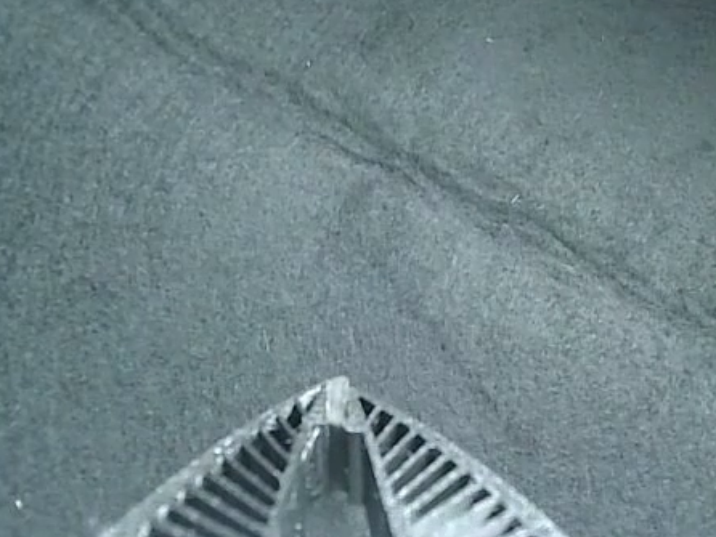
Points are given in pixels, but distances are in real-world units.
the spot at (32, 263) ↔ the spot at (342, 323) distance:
7 cm.
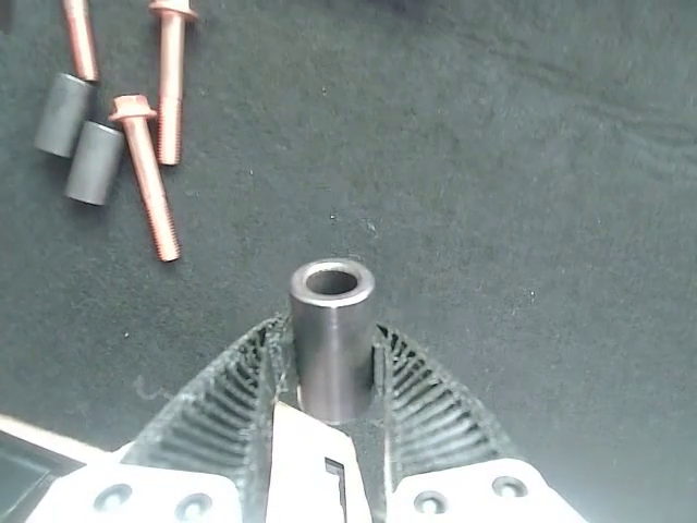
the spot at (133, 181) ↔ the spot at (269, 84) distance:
8 cm.
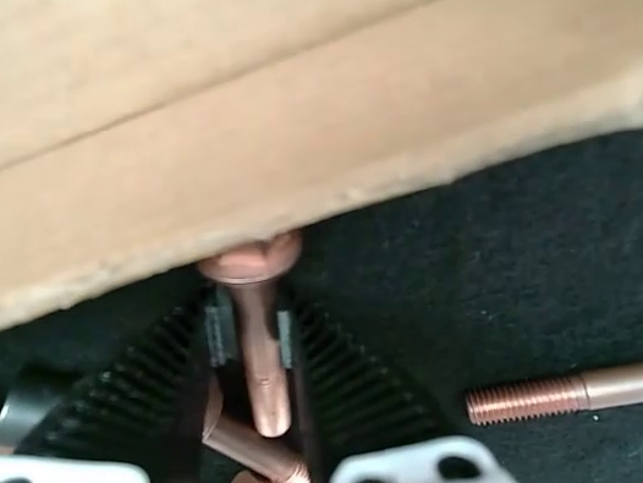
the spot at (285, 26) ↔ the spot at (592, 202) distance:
6 cm.
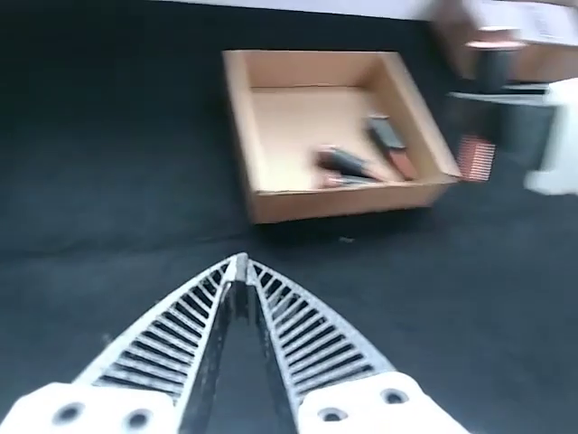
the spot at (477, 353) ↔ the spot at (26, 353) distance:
28 cm.
